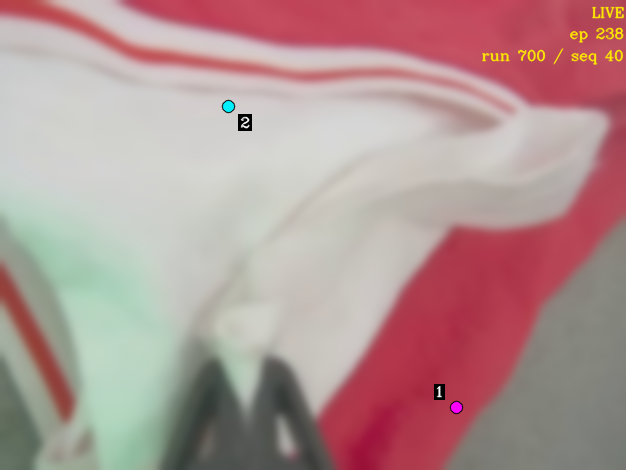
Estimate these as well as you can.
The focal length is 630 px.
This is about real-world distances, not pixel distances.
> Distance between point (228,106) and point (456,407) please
11.9 cm
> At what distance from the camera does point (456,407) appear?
20.5 cm
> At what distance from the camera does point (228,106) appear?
16.7 cm
